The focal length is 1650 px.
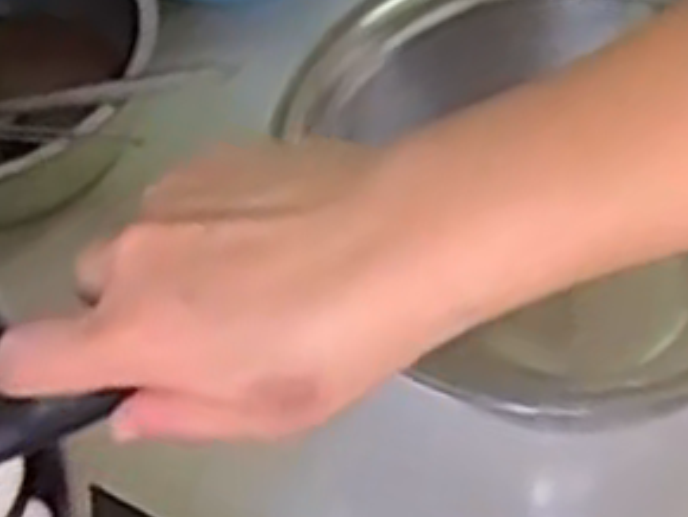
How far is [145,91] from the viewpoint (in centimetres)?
78.2

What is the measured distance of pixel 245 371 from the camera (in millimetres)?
436

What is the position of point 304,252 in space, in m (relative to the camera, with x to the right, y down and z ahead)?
(-0.010, -0.002, 0.425)

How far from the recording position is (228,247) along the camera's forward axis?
436 mm

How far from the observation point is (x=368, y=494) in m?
0.69

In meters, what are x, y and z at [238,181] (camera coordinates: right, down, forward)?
(-0.029, -0.021, 0.453)

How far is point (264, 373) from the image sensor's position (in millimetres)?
436

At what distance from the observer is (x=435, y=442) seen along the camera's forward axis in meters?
0.74

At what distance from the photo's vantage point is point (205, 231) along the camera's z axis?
44.4 centimetres

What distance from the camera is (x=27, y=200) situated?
0.82m

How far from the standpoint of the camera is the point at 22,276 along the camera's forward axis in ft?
2.71
